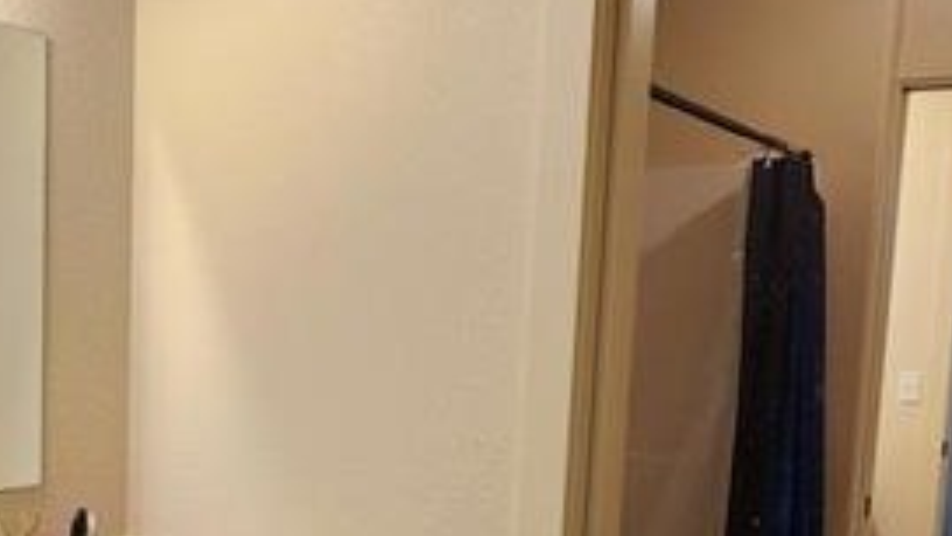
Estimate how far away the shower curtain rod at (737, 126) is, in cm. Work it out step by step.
Edge pixels: (648, 91), (810, 165)
Actual span: about 40.7 cm
Span in the image = sqrt((810 - 648)^2 + (165 - 91)^2) = 178 px
Focal length: about 1080 px
Depth = focal length * actual span / span in the image = 1080 * 40.7 / 178 = 246.9 cm
